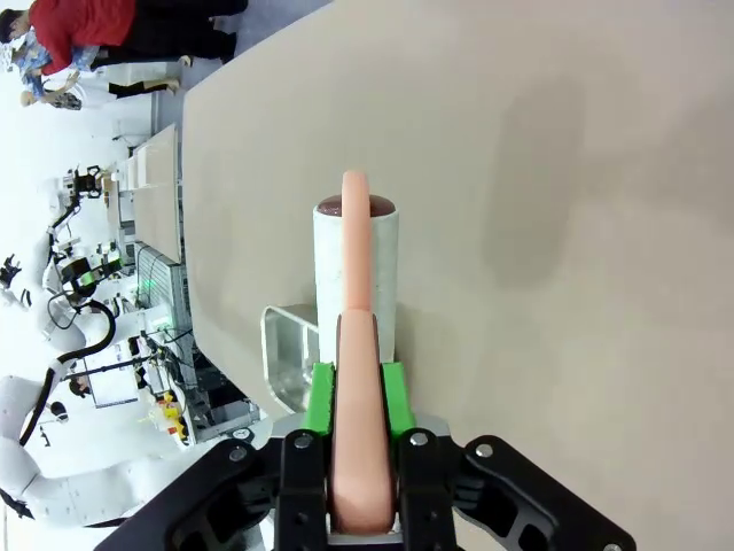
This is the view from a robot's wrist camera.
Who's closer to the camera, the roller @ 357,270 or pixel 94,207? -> The roller @ 357,270
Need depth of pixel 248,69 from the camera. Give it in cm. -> 55.7 cm
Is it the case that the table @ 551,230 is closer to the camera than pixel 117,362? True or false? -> True
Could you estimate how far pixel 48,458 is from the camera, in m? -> 2.029 m
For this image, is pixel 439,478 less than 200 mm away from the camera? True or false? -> True
